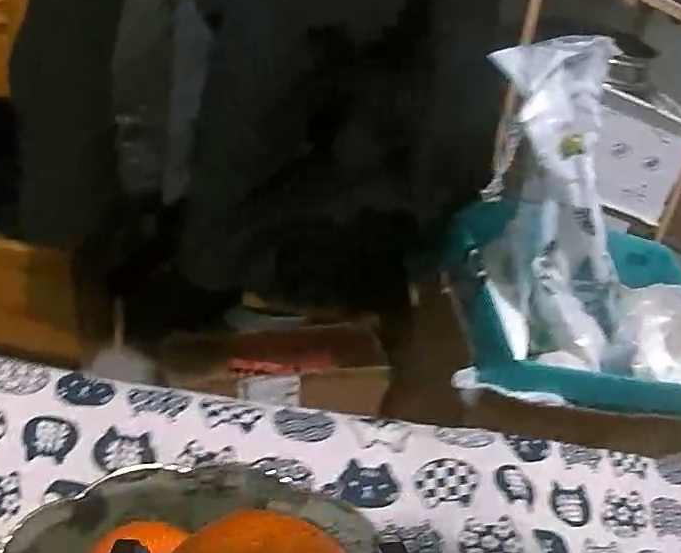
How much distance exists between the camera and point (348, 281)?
829 millimetres

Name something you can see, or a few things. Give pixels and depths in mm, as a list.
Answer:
- cardboard box [290,362]: 787 mm

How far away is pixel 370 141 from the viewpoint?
630 mm

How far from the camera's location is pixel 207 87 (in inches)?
19.67

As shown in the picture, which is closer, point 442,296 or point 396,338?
point 442,296

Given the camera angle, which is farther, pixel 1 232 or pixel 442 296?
pixel 1 232

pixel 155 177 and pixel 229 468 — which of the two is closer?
pixel 229 468

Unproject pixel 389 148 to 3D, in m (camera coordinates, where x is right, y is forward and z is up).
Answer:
(0.052, 0.629, 0.133)

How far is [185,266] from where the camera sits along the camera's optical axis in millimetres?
573

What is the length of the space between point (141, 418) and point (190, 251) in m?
0.233

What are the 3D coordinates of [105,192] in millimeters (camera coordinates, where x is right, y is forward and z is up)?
(-227, 572, 89)

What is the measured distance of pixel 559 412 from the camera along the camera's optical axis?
1.877 ft

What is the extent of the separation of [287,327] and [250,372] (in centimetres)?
9.6

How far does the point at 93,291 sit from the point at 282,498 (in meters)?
0.581

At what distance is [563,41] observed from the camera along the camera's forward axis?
0.531 m

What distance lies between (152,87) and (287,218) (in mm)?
178

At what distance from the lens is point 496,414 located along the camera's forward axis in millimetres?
570

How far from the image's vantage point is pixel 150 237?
2.046 ft
